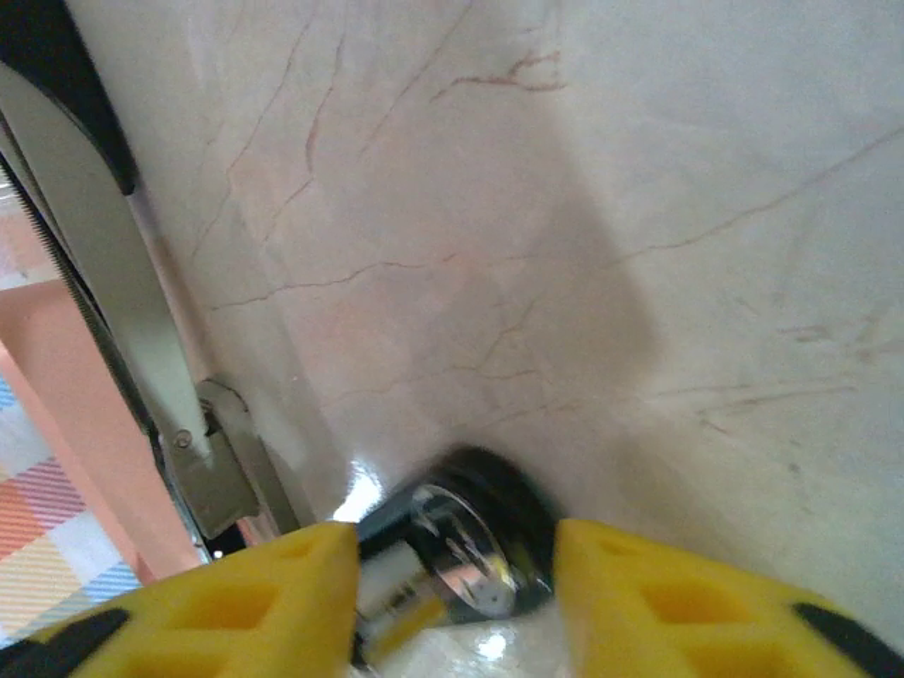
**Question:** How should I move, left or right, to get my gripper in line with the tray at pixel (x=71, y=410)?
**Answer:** Left.

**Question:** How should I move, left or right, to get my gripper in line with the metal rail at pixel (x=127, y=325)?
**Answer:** Left.

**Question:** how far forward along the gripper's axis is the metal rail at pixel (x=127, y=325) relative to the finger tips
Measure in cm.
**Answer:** Approx. 9.0 cm.

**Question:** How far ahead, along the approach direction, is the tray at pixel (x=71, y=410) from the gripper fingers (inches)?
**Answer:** Approx. 5.0 in.

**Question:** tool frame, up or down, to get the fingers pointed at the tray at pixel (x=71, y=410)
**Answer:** Down.

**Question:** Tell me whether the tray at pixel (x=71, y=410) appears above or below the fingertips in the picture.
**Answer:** Above.

